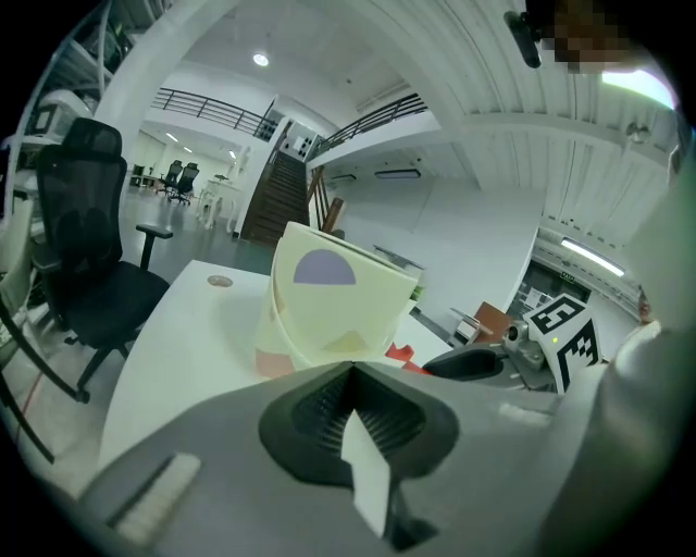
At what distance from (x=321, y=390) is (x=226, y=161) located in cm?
569.4

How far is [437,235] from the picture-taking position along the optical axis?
249.4 centimetres

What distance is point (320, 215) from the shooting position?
3.440m

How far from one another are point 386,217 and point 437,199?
1088 millimetres

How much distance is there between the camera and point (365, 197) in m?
3.790

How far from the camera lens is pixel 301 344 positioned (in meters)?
0.146

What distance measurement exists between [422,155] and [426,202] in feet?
2.762

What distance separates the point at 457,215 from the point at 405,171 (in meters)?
1.157

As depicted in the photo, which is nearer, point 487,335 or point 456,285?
point 487,335

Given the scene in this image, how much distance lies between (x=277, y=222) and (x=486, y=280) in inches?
142.99

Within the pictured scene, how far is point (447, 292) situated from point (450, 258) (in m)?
0.528

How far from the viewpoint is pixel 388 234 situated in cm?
320.4

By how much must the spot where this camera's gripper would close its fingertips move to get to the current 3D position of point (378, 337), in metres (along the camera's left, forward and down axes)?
(-0.021, 0.047, 0.003)

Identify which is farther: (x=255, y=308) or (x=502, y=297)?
(x=502, y=297)

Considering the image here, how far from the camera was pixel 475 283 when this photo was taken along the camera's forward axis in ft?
6.572

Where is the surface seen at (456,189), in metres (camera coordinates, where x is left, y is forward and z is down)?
(-1.812, 2.305, -1.557)

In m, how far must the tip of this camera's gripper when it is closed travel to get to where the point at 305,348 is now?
0.063

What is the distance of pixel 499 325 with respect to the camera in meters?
1.559

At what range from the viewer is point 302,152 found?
4.695 meters

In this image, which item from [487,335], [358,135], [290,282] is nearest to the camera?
[290,282]

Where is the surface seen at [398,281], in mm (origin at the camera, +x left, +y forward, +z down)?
(-42, 137, 0)

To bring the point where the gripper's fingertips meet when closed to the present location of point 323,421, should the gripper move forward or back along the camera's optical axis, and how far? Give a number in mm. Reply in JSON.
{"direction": "back", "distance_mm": 40}

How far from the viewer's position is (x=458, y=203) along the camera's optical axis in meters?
2.273

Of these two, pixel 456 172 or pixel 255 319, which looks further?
pixel 456 172

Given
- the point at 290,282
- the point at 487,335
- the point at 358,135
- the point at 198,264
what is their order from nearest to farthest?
the point at 290,282
the point at 198,264
the point at 487,335
the point at 358,135

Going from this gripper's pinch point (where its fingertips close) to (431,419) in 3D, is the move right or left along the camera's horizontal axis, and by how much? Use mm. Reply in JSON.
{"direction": "right", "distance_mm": 21}

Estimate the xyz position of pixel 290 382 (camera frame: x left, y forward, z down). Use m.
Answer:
(0.030, 0.073, 0.051)
